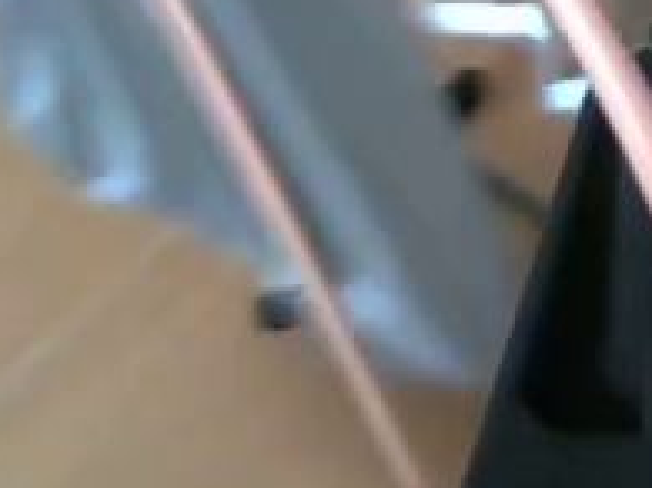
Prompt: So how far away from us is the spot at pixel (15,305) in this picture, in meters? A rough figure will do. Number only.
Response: 1.26

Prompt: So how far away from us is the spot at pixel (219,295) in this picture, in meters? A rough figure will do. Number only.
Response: 1.23

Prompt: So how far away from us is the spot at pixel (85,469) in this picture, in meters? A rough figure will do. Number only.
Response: 1.17

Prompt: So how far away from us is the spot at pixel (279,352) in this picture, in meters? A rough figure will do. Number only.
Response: 1.20

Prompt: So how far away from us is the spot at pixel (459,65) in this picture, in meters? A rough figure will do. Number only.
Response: 1.35

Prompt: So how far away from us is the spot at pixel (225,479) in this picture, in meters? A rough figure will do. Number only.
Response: 1.14

